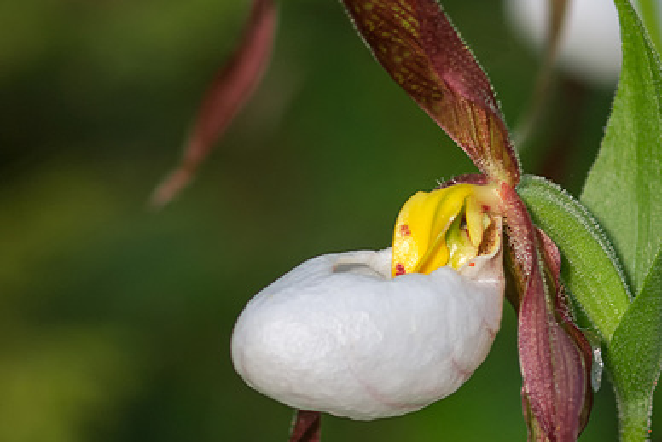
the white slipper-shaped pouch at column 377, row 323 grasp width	0.015m
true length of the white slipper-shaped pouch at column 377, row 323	0.025m
